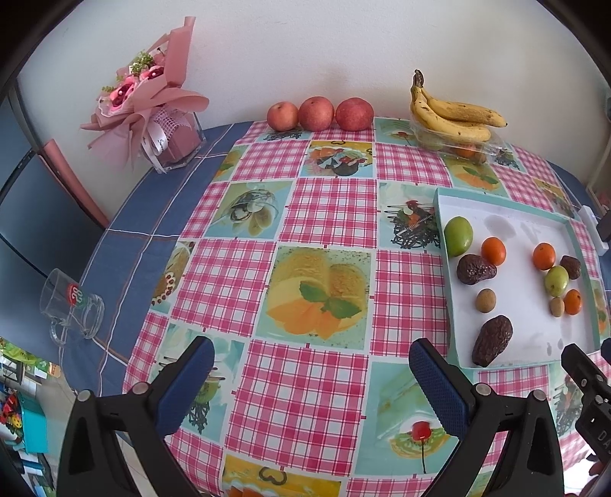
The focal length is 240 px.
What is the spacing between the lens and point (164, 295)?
0.281m

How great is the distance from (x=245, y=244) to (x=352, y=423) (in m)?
0.246

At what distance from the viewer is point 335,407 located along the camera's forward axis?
0.190 meters

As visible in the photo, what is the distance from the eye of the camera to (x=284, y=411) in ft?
0.634

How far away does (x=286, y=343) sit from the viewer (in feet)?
0.756

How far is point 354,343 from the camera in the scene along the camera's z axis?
22.1cm

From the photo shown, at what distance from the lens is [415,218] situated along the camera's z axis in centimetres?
28.6

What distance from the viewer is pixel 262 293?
0.863 feet

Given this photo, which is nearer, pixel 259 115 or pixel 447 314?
pixel 447 314

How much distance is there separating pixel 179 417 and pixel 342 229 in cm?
26.8

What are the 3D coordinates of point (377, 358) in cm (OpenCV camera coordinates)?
(6.6, 8.7, 21.0)

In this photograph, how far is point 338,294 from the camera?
0.250 meters

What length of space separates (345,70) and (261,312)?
50.8 cm

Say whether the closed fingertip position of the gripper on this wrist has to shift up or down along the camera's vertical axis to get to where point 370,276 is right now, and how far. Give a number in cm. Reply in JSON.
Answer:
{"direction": "up", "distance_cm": 2.6}

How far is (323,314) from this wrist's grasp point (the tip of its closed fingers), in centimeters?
11.2

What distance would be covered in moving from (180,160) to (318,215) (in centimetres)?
38.7

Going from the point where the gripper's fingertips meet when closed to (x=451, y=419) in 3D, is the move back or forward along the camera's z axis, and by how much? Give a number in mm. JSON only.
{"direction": "back", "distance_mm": 71}

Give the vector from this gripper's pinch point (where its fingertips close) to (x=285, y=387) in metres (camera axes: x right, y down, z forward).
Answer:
(-0.023, 0.080, 0.076)

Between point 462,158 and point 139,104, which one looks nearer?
point 139,104

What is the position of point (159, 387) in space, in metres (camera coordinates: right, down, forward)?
(-0.053, 0.041, 0.062)

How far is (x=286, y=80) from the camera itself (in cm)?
41.0

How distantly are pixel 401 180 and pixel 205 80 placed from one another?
546mm

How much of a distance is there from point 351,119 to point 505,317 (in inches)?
16.39

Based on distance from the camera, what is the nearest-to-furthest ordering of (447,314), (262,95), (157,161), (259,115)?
1. (447,314)
2. (157,161)
3. (262,95)
4. (259,115)

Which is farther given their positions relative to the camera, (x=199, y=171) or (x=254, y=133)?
(x=254, y=133)

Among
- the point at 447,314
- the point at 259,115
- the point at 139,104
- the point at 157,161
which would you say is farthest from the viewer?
the point at 259,115

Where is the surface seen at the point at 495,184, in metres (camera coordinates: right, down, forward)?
(0.325, -0.148, 0.293)
